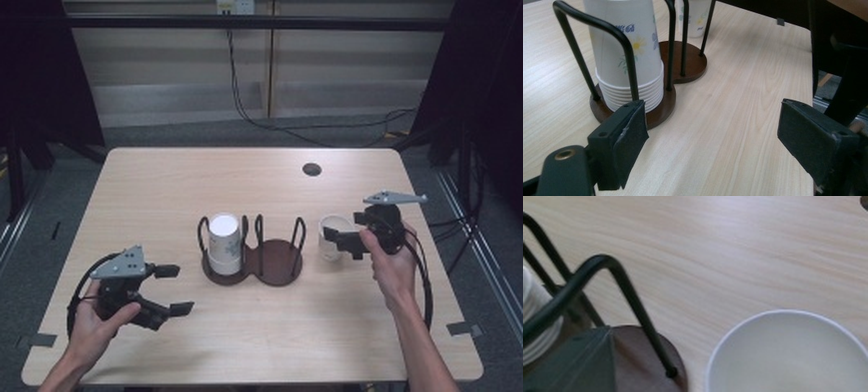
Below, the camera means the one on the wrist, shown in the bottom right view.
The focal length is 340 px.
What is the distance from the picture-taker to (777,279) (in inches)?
10.86

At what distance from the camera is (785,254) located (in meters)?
0.294

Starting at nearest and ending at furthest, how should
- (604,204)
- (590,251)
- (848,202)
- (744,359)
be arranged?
(744,359)
(848,202)
(590,251)
(604,204)

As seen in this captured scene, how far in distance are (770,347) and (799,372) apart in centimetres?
2.8

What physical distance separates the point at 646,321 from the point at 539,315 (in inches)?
2.66

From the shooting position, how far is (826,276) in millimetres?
268

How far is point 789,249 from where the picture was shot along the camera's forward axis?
0.296m

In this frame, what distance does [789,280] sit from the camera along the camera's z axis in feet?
0.894

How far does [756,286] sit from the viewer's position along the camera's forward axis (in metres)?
0.275

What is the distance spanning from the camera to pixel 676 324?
266mm

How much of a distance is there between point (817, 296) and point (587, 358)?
213 mm

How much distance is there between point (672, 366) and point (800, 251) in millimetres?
154

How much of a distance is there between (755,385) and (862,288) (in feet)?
0.407

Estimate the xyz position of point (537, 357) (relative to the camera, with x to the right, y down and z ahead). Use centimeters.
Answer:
(-11.8, 4.7, 25.6)

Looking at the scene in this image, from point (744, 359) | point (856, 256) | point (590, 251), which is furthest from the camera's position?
point (590, 251)

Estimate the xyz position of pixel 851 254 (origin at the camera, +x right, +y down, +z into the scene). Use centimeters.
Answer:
(13.1, -3.3, 27.8)

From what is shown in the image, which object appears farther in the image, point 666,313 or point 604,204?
point 604,204

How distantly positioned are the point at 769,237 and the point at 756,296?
72 millimetres

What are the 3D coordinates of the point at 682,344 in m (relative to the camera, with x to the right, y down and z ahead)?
(-0.009, 0.038, 0.252)

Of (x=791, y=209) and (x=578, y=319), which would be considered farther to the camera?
(x=791, y=209)

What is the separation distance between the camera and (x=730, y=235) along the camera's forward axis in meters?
0.324

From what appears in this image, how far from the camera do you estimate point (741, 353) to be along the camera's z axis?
0.172 metres

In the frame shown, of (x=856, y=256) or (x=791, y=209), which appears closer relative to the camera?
(x=856, y=256)
